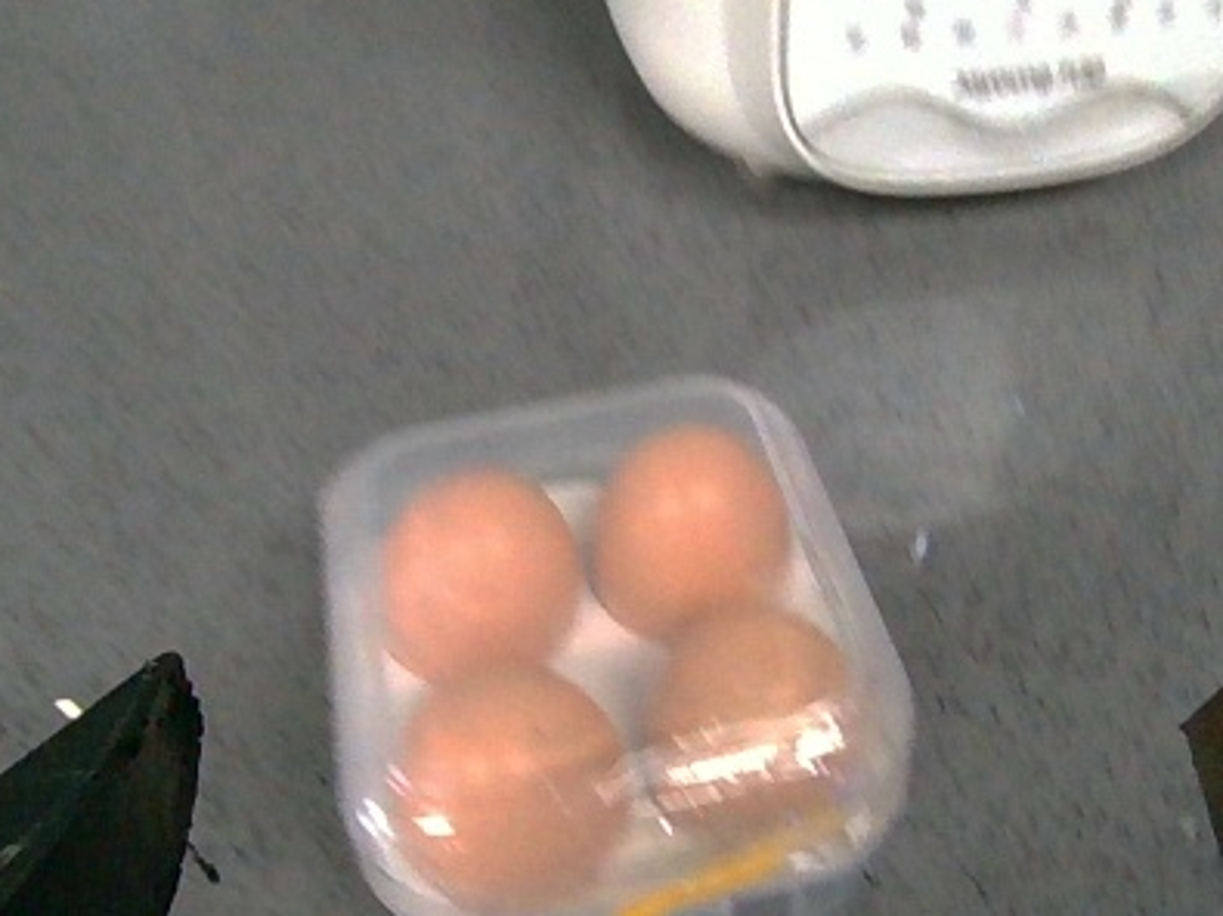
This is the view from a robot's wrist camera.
**So how far away from us is the egg @ (484,577) in this picture? Use centimetres. A rough figure will do.**
22 centimetres.

**The egg @ (484,577) width? Use centimetres. A rough figure will do.**
4 centimetres.

